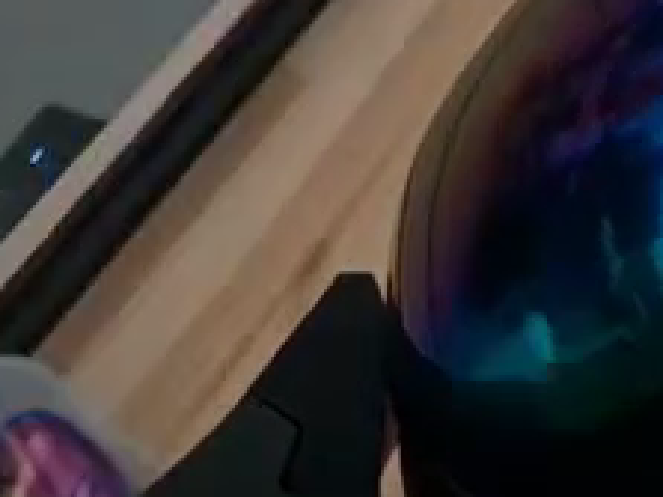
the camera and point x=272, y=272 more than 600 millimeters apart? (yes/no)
No
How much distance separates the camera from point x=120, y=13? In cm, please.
142.5
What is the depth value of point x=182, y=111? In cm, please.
38.6
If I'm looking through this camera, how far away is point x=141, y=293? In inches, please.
14.9
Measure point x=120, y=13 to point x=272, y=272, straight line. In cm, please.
114.5
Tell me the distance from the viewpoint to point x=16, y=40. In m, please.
1.412
